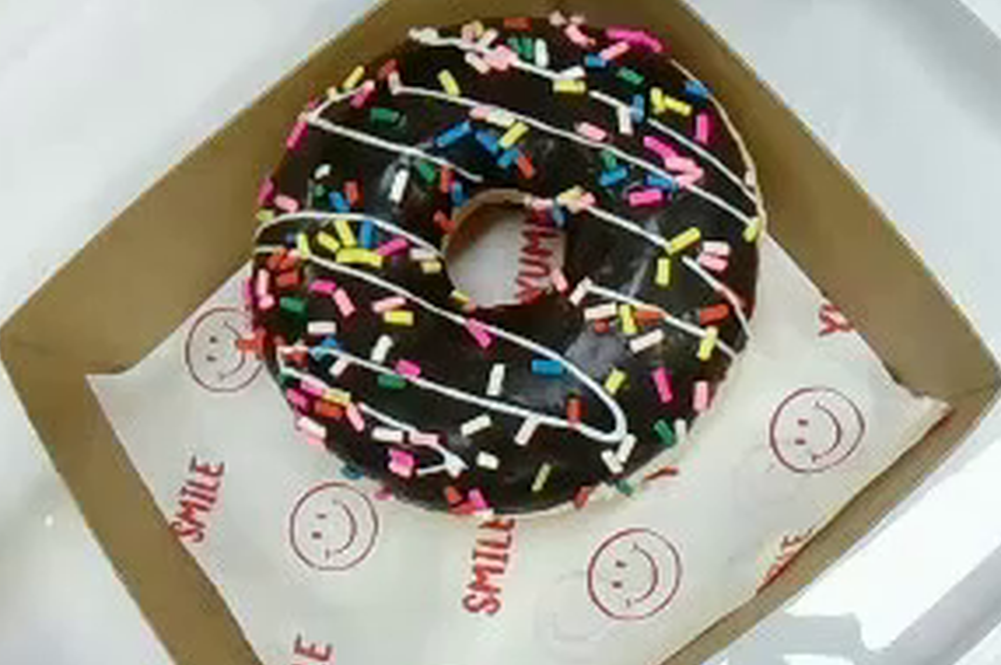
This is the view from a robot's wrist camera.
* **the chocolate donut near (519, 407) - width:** 0.09 m
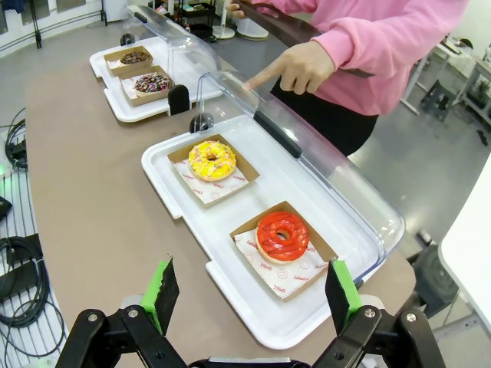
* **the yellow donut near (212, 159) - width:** 0.09 m
